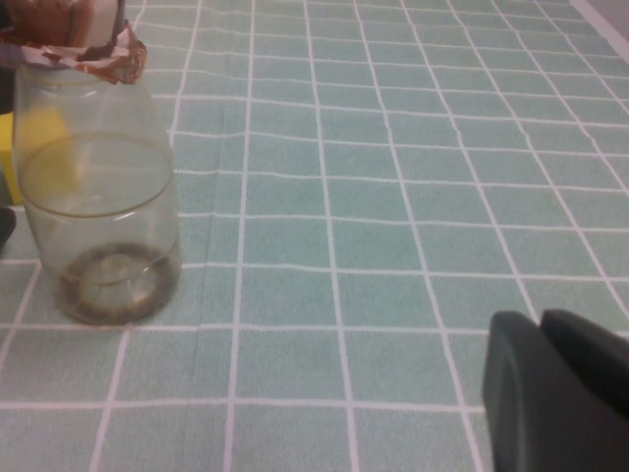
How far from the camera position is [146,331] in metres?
0.297

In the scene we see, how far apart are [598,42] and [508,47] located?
0.443 feet

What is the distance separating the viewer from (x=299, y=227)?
378mm

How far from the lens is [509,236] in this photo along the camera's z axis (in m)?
0.394

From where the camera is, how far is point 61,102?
23.1 centimetres

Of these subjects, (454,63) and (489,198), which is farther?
(454,63)

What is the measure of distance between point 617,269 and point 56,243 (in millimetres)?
325

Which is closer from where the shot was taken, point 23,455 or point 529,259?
point 23,455

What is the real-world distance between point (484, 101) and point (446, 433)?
0.375 meters

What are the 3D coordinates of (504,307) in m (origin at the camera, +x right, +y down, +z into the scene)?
(0.109, 0.033, 0.339)

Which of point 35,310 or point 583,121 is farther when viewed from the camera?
point 583,121

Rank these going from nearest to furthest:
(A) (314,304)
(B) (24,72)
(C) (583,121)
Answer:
1. (B) (24,72)
2. (A) (314,304)
3. (C) (583,121)

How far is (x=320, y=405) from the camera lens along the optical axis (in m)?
0.274

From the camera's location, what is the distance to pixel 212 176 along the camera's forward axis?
0.412 metres

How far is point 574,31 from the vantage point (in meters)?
0.748

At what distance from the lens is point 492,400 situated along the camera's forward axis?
0.388ft

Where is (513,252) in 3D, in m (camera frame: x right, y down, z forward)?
(0.127, 0.002, 0.380)

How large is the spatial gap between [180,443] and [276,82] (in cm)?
37.7

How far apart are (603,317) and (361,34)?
441 millimetres

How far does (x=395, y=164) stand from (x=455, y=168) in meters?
0.046

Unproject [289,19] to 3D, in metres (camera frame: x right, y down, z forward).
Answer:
(-0.026, -0.262, 0.683)

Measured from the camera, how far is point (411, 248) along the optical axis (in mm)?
373

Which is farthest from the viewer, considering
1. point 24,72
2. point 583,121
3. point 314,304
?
point 583,121
